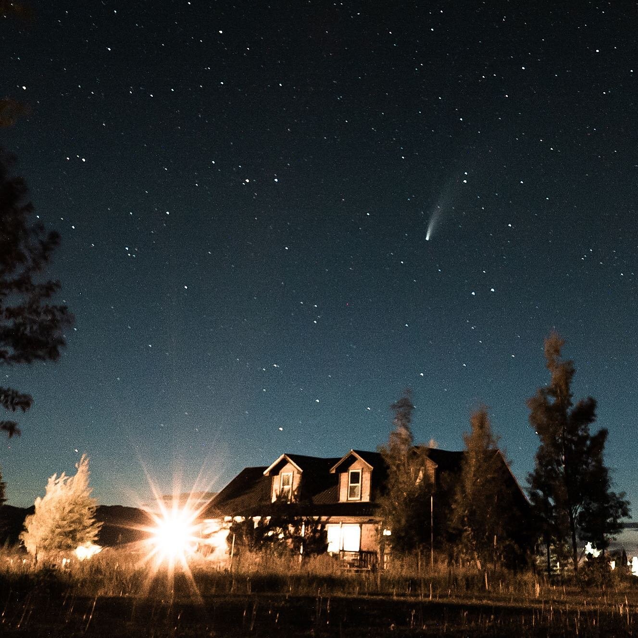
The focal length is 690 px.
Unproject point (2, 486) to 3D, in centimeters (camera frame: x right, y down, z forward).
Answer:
(-1497, 793, 3278)

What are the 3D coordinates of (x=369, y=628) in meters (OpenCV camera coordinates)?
(0.76, 4.71, 10.58)

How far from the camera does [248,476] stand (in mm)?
41688

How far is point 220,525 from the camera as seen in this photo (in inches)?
1379

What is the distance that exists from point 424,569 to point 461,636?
36.5ft

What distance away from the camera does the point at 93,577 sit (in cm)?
1584

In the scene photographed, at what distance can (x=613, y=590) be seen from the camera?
20.1m

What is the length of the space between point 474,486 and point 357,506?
10808mm

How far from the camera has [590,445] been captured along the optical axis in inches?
923

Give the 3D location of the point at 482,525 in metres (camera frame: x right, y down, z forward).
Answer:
(5.37, 6.75, 22.72)

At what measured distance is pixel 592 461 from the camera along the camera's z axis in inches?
918

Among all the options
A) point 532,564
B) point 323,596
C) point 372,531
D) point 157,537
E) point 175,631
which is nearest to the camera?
point 175,631

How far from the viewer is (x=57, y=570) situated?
15969 millimetres

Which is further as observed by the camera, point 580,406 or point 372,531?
point 372,531

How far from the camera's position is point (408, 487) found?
2542 centimetres

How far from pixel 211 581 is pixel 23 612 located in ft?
18.8

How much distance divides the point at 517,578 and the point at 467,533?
289 cm

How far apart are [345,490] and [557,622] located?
22.7m

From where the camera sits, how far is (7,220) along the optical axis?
891 centimetres

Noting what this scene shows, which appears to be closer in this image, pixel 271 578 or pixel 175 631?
pixel 175 631

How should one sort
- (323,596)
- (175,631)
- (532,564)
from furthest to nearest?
(532,564) > (323,596) > (175,631)

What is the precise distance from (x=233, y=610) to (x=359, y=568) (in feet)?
38.4

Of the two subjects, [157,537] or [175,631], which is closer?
[175,631]
